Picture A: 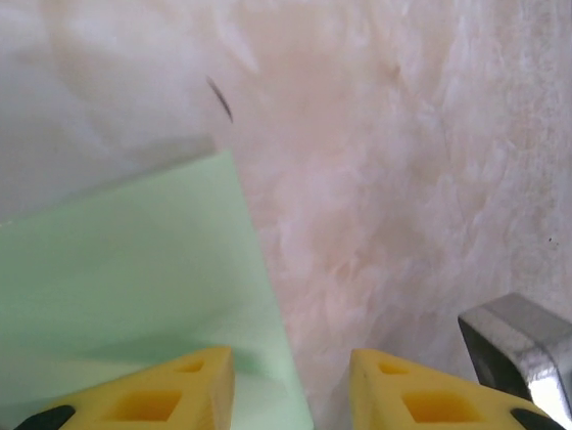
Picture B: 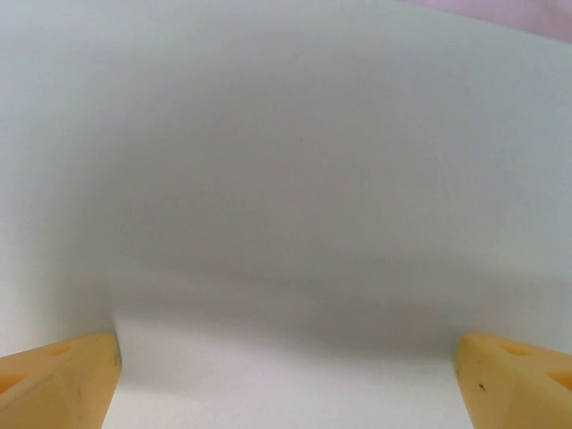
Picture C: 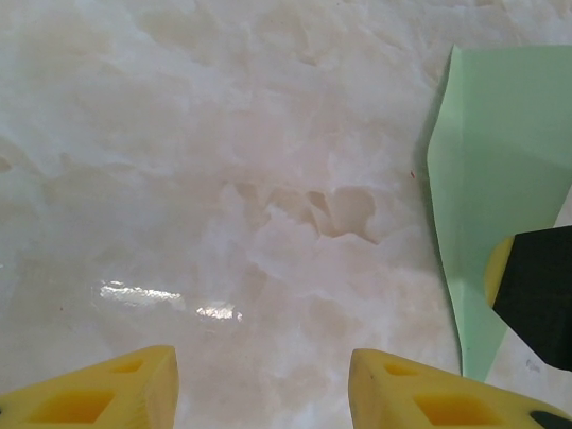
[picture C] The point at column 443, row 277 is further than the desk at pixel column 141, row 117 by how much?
~6.9 centimeters

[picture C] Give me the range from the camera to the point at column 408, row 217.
~22.7 centimeters

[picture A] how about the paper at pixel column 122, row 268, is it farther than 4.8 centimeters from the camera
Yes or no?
Yes

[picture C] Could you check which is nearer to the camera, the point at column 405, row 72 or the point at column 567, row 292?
The point at column 567, row 292

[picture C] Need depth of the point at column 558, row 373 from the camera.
~27.4 centimeters

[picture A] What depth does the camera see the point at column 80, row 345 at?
~7.1 centimeters

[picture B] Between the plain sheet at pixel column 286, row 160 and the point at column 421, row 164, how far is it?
~3.1 centimeters

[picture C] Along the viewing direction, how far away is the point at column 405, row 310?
~21.8 centimeters

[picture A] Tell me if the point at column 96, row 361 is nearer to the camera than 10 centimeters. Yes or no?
Yes

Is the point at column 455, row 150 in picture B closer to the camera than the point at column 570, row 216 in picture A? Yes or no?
Yes

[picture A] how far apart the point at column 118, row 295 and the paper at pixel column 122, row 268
~0.5 centimeters

